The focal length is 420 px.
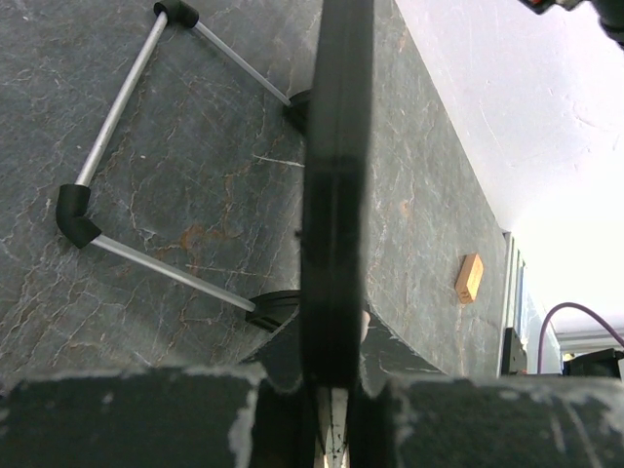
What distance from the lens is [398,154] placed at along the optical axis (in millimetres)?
440

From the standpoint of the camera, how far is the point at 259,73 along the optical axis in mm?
295

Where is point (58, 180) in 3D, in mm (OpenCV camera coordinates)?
(-104, -22, 180)

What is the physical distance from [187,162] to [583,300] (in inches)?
31.82

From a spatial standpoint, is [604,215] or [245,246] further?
[604,215]

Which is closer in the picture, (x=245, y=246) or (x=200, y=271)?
(x=200, y=271)

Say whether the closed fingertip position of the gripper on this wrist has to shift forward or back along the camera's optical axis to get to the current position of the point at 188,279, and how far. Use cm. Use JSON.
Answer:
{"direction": "forward", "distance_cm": 6.7}

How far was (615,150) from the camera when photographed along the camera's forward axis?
0.574m

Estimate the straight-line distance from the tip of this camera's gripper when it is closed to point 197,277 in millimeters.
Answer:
98

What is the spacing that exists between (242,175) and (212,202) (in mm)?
31

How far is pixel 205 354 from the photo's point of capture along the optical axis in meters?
0.214

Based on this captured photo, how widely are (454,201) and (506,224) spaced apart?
0.767 ft

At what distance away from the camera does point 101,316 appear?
0.181 m

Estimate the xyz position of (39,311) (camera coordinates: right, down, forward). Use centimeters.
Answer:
(-10.2, 2.9, 16.4)

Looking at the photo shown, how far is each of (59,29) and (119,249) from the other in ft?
0.333

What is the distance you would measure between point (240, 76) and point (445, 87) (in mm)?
425

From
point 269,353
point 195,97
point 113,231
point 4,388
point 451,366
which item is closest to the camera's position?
point 269,353

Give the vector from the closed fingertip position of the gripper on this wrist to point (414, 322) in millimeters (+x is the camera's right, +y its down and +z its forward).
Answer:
(88, 63, 238)

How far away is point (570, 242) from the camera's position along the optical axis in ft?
2.275

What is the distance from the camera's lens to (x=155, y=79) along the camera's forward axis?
22.7cm

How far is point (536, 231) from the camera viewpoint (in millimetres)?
704

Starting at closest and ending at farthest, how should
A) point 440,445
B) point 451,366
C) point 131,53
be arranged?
point 440,445 → point 131,53 → point 451,366

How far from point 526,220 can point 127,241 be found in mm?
676

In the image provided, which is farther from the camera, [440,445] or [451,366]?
[451,366]

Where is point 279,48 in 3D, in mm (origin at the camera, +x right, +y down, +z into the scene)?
(-24, -140, 319)

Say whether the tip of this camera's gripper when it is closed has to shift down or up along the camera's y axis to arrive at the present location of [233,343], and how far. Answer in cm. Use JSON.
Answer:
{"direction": "down", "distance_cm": 4.0}

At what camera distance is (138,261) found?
19.8 centimetres
